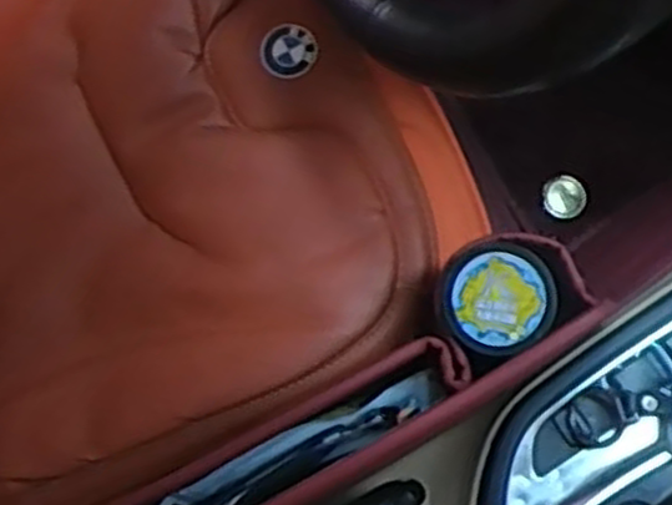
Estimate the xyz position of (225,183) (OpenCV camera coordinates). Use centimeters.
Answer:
(-7.5, -4.7, 62.8)

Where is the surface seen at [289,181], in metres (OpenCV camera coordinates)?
(-0.030, -0.048, 0.613)

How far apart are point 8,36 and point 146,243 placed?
216 millimetres

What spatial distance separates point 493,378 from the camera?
1.578 feet

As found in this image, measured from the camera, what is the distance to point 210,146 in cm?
63.6

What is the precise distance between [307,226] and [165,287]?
4.21 inches

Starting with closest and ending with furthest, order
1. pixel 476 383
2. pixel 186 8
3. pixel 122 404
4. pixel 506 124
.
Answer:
1. pixel 476 383
2. pixel 122 404
3. pixel 186 8
4. pixel 506 124

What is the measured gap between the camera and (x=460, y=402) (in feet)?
1.585

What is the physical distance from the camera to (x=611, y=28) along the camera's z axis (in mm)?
270

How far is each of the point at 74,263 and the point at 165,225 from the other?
0.074 meters

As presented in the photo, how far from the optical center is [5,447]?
24.99 inches

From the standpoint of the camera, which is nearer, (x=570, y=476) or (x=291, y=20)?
(x=570, y=476)

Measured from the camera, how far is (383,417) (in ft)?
1.783

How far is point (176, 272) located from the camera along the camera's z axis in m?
0.627

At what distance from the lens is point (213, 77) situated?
25.59 inches

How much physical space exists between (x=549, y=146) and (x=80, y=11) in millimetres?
422

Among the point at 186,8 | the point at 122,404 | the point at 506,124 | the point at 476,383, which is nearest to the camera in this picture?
the point at 476,383

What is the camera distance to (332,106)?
2.053 feet

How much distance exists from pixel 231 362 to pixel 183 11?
25.7cm

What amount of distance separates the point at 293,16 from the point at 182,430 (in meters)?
0.299

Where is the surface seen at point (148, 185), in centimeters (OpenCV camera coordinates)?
(-13.1, -4.8, 65.0)

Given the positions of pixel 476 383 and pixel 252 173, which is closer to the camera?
pixel 476 383
